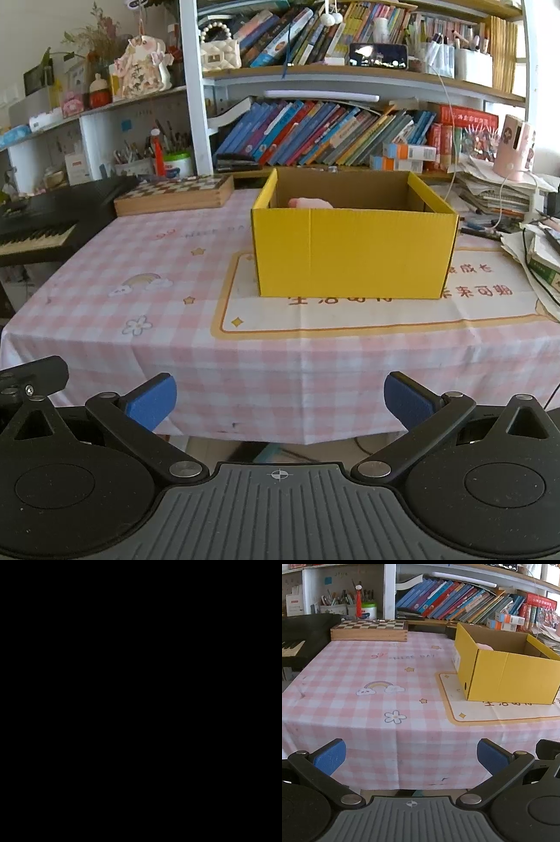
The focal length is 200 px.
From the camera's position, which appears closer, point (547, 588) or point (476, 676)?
point (476, 676)

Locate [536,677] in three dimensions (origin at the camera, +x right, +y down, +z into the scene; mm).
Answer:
(254, -51, 393)

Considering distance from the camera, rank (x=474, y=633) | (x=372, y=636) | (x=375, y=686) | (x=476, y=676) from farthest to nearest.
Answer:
(x=372, y=636) → (x=474, y=633) → (x=375, y=686) → (x=476, y=676)

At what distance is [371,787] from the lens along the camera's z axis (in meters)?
0.418

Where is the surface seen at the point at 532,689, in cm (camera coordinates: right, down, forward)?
(25.3, -2.7, 41.1)

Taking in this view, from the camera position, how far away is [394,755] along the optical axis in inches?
14.51

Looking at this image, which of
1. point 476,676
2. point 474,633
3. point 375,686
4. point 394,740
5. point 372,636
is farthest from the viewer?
point 372,636

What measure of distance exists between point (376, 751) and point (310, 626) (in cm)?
61.4

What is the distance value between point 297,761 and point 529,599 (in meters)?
1.119

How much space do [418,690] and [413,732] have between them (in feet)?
0.421

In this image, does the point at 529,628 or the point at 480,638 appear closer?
the point at 480,638

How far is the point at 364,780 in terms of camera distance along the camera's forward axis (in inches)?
15.90

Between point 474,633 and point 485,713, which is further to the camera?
point 474,633

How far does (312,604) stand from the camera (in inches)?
32.32

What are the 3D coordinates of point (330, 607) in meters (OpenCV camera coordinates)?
(-0.438, -0.460, 0.844)

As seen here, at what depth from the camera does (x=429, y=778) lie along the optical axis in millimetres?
417

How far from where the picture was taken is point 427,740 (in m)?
0.354

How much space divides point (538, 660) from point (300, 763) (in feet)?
1.416

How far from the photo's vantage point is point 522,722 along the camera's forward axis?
38.0cm

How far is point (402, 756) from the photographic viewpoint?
37.1 centimetres

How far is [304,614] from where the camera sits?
80.0cm

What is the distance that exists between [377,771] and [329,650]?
429mm

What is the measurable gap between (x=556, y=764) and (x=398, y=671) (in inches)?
18.36
